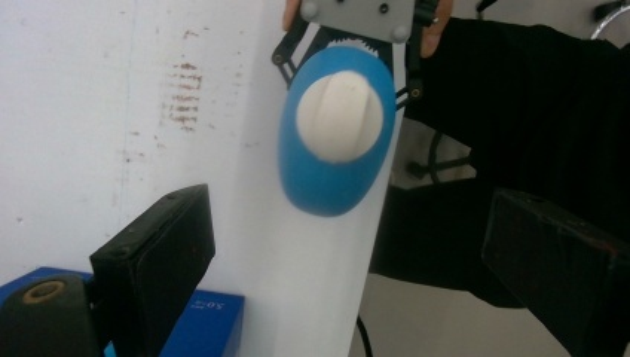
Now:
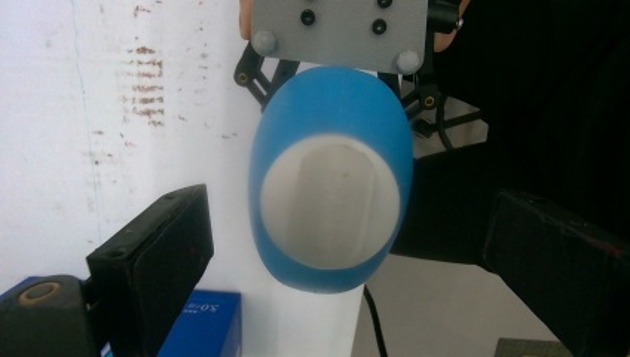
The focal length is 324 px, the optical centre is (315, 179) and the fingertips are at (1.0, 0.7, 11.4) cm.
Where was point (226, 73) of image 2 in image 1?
[255, 91]
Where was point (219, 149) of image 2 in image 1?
[241, 156]
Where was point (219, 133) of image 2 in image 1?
[242, 141]
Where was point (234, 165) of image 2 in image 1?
[252, 172]
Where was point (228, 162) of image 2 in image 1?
[247, 169]
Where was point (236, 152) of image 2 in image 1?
[256, 160]
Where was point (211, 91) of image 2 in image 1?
[240, 105]
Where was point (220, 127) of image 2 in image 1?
[244, 136]
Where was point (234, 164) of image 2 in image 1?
[252, 170]
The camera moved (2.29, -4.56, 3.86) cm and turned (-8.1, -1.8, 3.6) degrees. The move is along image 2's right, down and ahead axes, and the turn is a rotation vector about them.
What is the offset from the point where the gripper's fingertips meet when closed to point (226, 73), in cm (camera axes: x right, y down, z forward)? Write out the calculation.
In image 1: (255, 91)
Lens distortion: small
Corrected for the turn = (255, 91) rotated by (8.1, 1.8, -3.6) degrees = (256, 44)
Parallax in x = 256 − 226 = 30 px
Pixels from centre = 256 − 315 = -59 px
Depth = (focal length × move right − pixels from centre × move ahead) ÷ parallax = (324 × 2.29 − (-59) × 3.86) ÷ 30 = (741.96 − (-227.74)) ÷ 30 = 969.7 ÷ 30 = 32.3 cm
Right of the camera = (x − centre x) × depth ÷ focal length = (226 − 315) × 32.3 ÷ 324 = -8.9 cm
Down from the camera = (y − centre y) × depth ÷ focal length = (73 − 179) × 32.3 ÷ 324 = -10.6 cm
Offset = (right, down, depth) − fingertips = (-8.9, -10.6, 32.3) − (1.0, 0.7, 11.4) = (-9.9, -11.3, 20.9) cm
Between the fingers? no
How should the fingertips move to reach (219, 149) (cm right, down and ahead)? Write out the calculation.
In image 1: (241, 156)
Lens distortion: small
Corrected for the turn = (241, 156) rotated by (8.1, 1.8, -3.6) degrees = (248, 114)
Parallax in y = 114 − 149 = -35 px
Pixels from centre = 114 − 179 = -65 px
Depth = (focal length × move down − pixels from centre × move ahead) ÷ parallax = (324 × (-4.56) − (-65) × 3.86) ÷ (-35) = (-1477.44 − (-250.9)) ÷ (-35) = -1226.54 ÷ (-35) = 35.0 cm
Right of the camera = (x − centre x) × depth ÷ focal length = (219 − 315) × 35.0 ÷ 324 = -10.4 cm
Down from the camera = (y − centre y) × depth ÷ focal length = (149 − 179) × 35.0 ÷ 324 = -3.2 cm
Offset = (right, down, depth) − fingertips = (-10.4, -3.2, 35.0) − (1.0, 0.7, 11.4) = (-11.4, -3.9, 23.6) cm
Between the fingers? no
